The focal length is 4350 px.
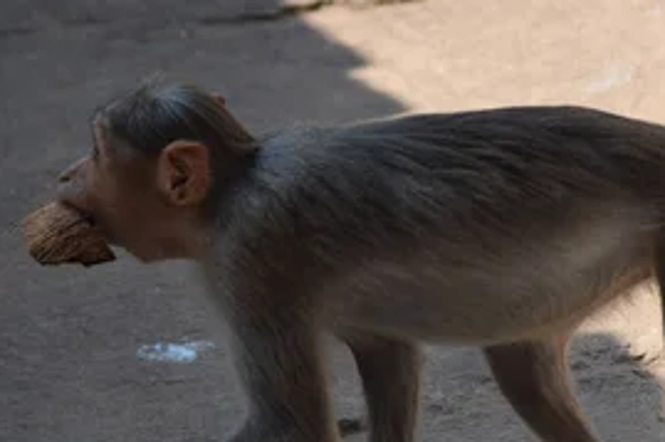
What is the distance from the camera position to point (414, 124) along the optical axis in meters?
9.85

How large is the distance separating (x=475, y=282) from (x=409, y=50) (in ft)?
24.7

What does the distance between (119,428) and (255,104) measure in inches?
171

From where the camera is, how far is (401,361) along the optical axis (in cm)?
996

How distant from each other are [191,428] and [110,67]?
5.67 m

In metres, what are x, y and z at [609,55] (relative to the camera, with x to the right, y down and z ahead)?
(1.05, -0.63, 16.48)

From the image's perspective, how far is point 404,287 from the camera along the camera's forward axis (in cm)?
961

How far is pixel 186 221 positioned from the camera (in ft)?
31.7

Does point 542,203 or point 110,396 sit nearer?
point 542,203

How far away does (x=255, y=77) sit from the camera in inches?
660

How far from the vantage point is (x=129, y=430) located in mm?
11906

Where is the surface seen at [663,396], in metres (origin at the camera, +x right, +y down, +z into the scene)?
(0.89, 0.47, 11.64)

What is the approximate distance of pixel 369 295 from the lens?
9.61 m

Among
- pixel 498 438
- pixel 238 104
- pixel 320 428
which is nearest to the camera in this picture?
pixel 320 428

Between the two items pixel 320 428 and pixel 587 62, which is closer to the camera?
pixel 320 428

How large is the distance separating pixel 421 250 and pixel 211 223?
1.60 feet

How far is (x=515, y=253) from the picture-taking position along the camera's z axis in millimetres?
9564

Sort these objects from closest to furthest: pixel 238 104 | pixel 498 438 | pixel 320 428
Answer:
pixel 320 428, pixel 498 438, pixel 238 104

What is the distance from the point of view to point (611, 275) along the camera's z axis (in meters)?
9.74

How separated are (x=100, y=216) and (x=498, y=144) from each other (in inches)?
35.8

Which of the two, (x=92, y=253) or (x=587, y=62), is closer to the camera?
(x=92, y=253)

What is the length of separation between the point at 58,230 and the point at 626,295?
1.32 metres

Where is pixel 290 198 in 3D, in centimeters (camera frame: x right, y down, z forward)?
(-9, -5, 951)
